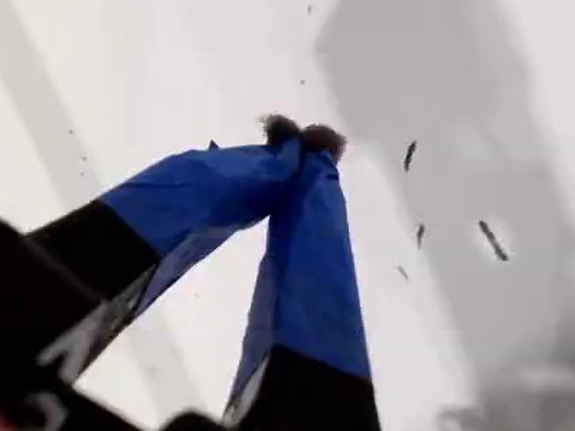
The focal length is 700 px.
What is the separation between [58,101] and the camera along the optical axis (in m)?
0.332

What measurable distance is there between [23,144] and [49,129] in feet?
0.070

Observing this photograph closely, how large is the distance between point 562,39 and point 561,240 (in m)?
0.066

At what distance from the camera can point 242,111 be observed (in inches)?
11.21

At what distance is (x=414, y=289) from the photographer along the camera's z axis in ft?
0.886

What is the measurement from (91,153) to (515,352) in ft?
0.672

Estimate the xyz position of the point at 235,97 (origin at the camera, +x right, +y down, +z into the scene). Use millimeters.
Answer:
(-21, -48, 284)

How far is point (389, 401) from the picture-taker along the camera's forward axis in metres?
0.290

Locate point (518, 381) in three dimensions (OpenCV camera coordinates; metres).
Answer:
(0.083, 0.060, 0.260)

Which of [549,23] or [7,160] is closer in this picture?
[549,23]

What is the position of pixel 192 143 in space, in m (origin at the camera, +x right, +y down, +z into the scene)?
(-0.041, -0.031, 0.301)

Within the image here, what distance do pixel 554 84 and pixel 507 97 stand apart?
0.58 inches

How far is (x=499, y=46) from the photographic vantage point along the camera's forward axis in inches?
9.06

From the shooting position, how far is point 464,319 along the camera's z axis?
0.263m

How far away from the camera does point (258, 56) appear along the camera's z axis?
0.899 feet

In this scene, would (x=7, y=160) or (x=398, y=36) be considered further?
(x=7, y=160)

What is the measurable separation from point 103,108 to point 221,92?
2.59 inches

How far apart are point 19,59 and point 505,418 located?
10.44 inches

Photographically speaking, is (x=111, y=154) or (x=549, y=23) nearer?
(x=549, y=23)

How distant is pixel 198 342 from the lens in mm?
334

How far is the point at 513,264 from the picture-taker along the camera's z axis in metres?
0.248
